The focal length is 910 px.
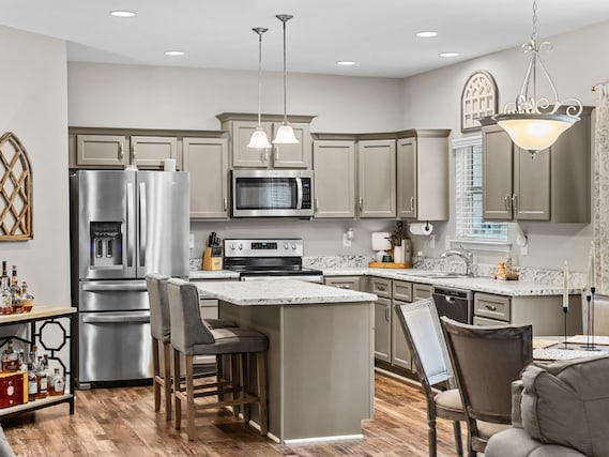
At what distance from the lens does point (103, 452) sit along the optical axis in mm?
5283

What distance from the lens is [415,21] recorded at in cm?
622

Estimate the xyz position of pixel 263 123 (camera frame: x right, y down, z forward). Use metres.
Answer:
(-0.36, -0.94, 8.16)

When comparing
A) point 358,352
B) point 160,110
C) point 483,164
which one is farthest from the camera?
point 160,110

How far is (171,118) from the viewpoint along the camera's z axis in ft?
26.7

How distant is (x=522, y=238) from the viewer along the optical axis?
6.98 metres

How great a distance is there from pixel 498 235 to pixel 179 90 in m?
3.08

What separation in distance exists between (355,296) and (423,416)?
123 cm

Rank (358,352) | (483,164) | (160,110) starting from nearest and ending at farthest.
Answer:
(358,352) < (483,164) < (160,110)

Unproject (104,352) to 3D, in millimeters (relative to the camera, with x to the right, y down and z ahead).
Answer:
(-1579, 980, 7215)

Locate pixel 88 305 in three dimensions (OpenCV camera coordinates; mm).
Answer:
(-1701, 606, 7194)

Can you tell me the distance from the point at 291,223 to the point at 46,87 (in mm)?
2682

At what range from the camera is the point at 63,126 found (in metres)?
7.02

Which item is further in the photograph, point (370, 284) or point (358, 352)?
point (370, 284)

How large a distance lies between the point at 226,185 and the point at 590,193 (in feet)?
10.5

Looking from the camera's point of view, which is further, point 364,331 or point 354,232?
point 354,232

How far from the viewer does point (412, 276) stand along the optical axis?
24.3 ft

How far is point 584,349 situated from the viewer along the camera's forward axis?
4.18 meters

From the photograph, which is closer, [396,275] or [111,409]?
[111,409]

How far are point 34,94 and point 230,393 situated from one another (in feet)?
8.68

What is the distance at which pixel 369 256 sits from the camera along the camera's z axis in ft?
28.8

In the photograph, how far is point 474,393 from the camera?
3800mm

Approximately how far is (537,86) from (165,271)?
3237mm
